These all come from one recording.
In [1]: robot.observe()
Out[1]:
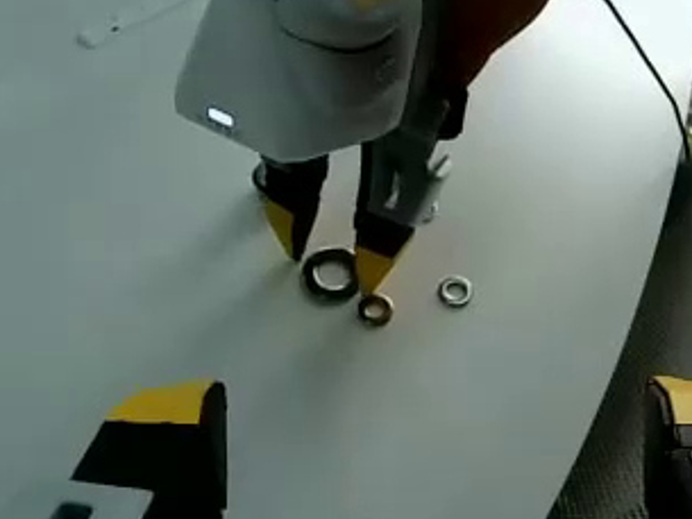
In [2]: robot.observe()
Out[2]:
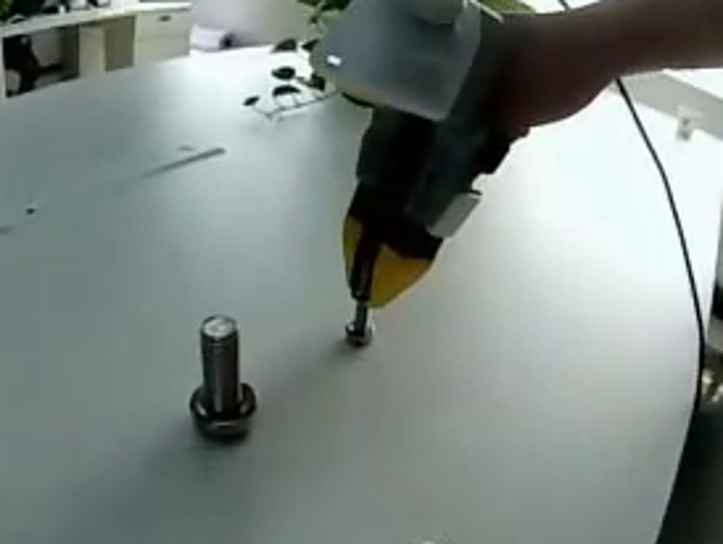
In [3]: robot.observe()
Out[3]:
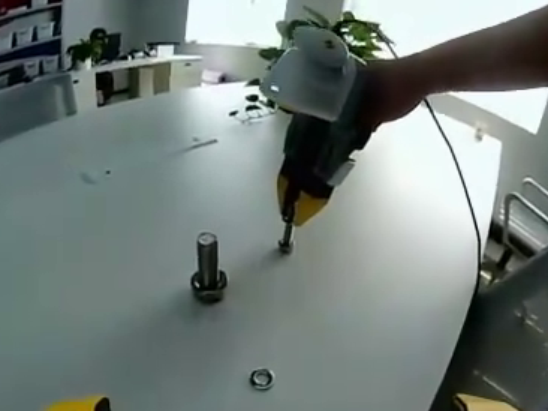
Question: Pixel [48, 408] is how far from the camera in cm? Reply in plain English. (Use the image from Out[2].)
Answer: I'd say 27.4 cm.

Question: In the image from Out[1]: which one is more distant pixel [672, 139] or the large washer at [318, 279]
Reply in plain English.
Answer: It's pixel [672, 139].

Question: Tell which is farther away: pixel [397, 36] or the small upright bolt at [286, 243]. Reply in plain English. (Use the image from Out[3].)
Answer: Pixel [397, 36], it's more distant.

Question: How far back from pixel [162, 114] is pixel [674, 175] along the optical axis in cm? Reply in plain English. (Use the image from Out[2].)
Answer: 18.5 cm, approximately.

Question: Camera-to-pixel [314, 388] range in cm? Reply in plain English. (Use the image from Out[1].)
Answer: Maybe 23.4 cm.

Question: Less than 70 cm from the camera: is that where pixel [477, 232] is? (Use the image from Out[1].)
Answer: Yes

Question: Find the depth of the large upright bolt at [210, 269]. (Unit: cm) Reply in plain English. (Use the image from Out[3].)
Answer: 27.4 cm from the camera.

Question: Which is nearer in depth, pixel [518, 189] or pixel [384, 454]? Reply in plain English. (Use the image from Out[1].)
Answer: It looks like pixel [384, 454] is nearer.

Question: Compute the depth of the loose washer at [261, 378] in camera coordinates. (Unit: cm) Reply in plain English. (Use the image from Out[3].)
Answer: Somewhere near 22.3 cm.

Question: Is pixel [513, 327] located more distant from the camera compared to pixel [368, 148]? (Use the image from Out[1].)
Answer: Yes

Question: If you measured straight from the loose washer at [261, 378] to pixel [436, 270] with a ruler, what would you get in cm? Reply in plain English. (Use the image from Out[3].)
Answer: Around 28.0 cm, point to point.

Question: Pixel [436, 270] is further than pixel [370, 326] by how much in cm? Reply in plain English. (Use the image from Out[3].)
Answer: That's about 9.3 cm.

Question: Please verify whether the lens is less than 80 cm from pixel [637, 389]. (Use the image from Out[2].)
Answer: Yes

